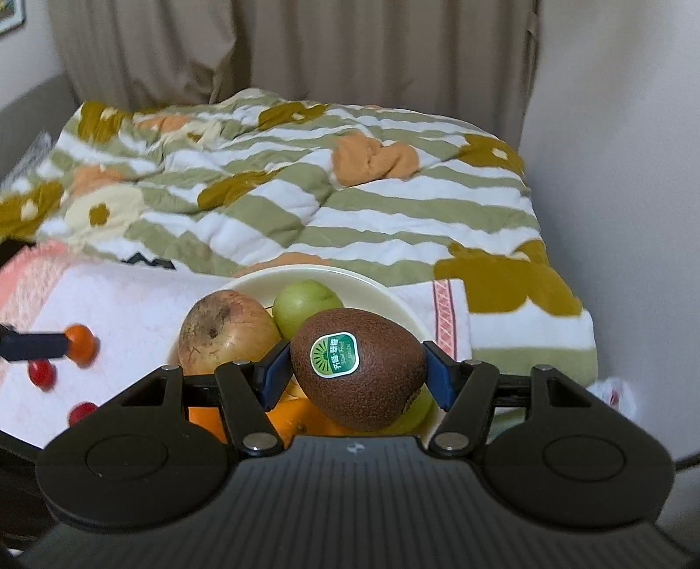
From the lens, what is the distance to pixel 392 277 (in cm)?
47.7

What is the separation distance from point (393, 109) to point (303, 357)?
1.135 m

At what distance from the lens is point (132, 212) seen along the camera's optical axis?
2.169 feet

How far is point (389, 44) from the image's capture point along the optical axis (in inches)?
39.39

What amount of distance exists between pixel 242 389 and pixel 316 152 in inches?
28.32

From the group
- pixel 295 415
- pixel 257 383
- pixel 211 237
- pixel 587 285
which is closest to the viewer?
pixel 257 383

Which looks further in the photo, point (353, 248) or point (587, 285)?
point (587, 285)

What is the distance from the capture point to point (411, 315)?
9.30 inches

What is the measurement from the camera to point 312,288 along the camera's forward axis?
22.9 centimetres

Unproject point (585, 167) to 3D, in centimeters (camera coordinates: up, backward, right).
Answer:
(25.6, -64.2, 57.9)

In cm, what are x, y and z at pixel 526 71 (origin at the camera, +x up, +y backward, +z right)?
(69.4, -87.3, 60.2)

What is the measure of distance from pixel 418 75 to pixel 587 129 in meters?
0.710

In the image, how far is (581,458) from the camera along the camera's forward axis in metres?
0.043

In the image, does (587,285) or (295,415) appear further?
(587,285)

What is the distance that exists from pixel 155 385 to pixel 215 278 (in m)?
0.279

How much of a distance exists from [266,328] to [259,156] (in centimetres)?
71.7

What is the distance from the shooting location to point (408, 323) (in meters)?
0.237

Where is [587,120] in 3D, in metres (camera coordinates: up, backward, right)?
(0.377, -0.605, 0.585)

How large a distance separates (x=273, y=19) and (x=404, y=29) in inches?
19.45

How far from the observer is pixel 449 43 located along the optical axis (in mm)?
969

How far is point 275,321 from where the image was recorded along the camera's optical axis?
22.2 centimetres

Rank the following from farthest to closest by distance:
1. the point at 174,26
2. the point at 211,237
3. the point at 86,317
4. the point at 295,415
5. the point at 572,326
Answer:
the point at 174,26 > the point at 211,237 > the point at 572,326 > the point at 86,317 > the point at 295,415

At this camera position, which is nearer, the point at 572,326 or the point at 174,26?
the point at 572,326
